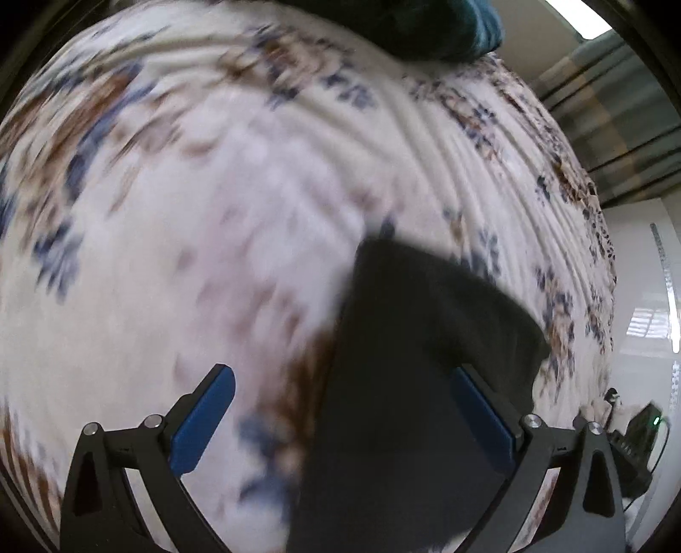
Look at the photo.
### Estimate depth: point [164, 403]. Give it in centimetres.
Looks like 12.7 centimetres.

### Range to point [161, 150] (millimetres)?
I'd say 163 millimetres.

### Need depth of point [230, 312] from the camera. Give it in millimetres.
Estimated at 159 millimetres.

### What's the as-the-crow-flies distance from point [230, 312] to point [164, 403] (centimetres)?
It's about 8.1 centimetres.

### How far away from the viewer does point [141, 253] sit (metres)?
Approximately 0.143 metres.

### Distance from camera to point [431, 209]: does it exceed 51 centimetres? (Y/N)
N.

